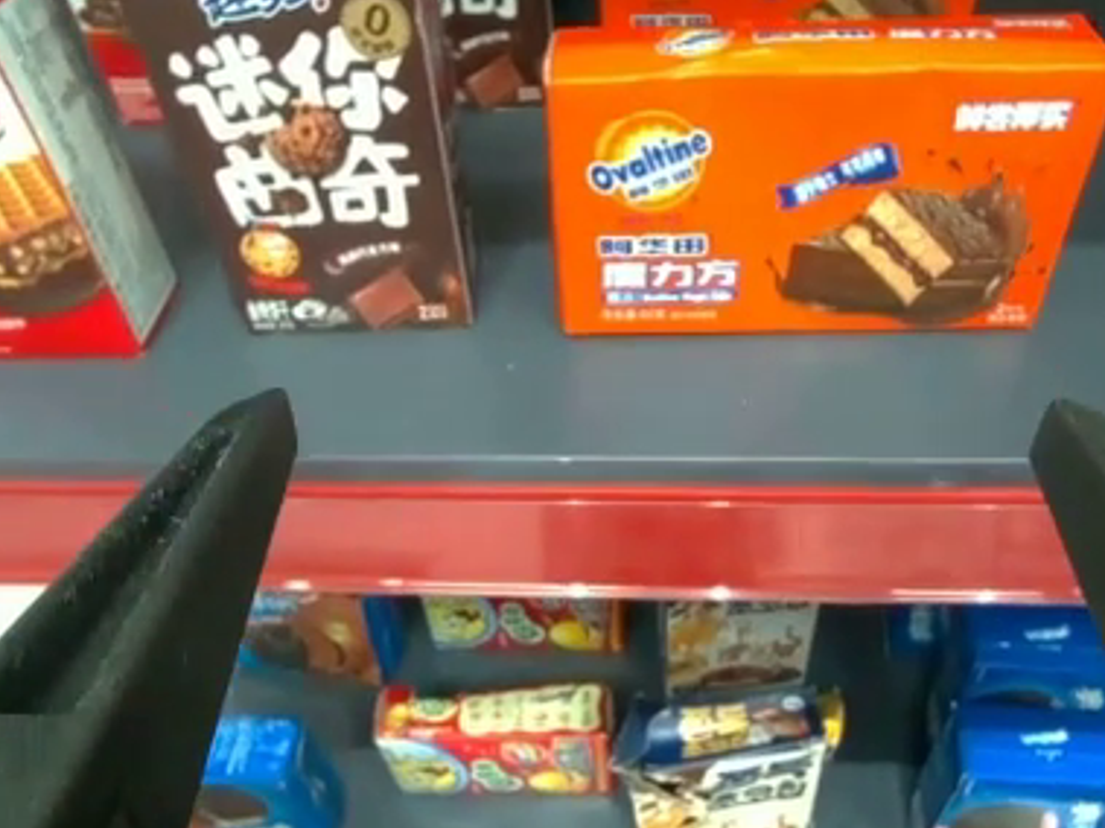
**Question:** the orange box at x=817, y=176 how wide
**Answer:** 10.4 centimetres.

**Question:** Determine the length of the orange box at x=817, y=176.
**Answer:** 16.9 centimetres.

**Question:** What's the camera's distance to the orange box at x=817, y=176?
**Answer:** 30.6 centimetres.

